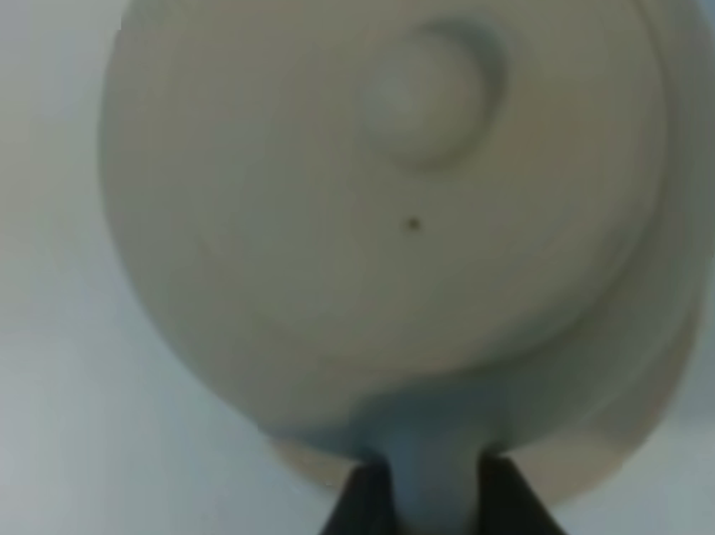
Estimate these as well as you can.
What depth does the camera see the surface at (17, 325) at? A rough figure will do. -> 21 cm
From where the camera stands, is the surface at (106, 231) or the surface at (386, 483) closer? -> The surface at (386, 483)
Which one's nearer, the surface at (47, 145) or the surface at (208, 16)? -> The surface at (208, 16)
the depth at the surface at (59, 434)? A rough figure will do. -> 21 cm
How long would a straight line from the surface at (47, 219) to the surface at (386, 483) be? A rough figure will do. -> 13 cm
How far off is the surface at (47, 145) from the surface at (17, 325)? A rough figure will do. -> 4 cm
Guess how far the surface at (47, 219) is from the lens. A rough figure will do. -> 21 cm
